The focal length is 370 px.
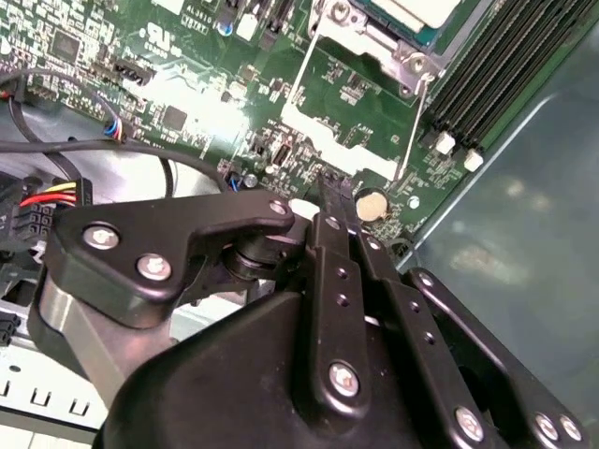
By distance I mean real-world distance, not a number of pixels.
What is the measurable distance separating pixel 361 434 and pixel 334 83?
169 millimetres

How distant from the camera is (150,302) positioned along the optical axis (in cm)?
6.6

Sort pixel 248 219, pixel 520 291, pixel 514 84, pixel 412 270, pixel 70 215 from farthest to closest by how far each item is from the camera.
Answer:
pixel 514 84 → pixel 520 291 → pixel 412 270 → pixel 248 219 → pixel 70 215

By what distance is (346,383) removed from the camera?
6.3cm

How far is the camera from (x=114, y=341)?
6.6 cm

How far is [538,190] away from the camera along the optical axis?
0.174 metres

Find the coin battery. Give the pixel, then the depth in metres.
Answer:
(372,205), 0.224 metres

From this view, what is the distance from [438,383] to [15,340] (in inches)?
7.12

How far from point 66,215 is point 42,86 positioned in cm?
15.7

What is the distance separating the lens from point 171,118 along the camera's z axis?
0.198 metres

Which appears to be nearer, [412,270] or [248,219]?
[248,219]

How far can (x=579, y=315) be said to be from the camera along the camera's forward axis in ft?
0.442

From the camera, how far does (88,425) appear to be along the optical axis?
0.197 m

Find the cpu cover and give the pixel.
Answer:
[348,151]

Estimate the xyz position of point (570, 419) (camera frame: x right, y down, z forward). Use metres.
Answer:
(0.065, 0.047, 0.087)

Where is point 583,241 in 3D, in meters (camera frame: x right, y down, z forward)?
(0.113, 0.008, 0.145)

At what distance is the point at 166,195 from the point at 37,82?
0.084 metres

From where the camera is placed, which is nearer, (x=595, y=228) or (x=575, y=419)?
(x=575, y=419)

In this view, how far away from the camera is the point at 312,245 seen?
4.25 inches
